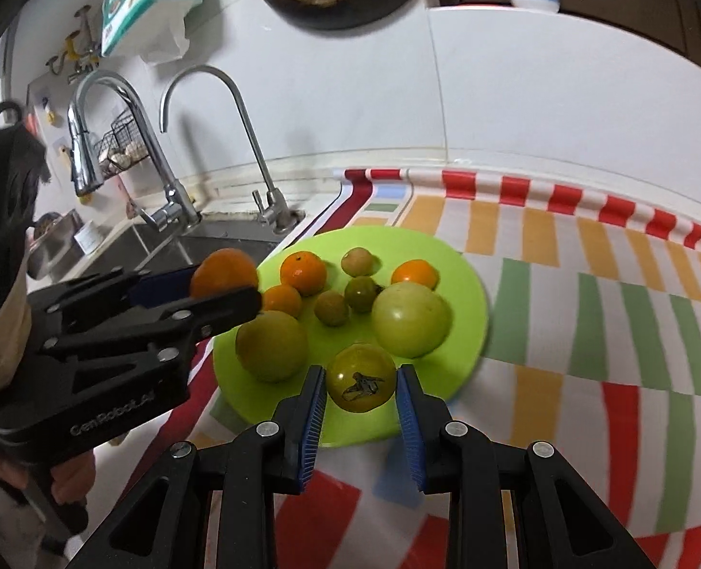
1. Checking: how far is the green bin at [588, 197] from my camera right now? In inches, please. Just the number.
no green bin visible
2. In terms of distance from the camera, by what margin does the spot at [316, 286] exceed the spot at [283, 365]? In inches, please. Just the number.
2.8
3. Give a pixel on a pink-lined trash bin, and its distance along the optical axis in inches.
not in view
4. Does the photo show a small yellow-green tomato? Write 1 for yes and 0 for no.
1
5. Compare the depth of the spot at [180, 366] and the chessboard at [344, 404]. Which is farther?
chessboard not visible
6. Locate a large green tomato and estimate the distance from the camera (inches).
[412, 318], 6.9 inches
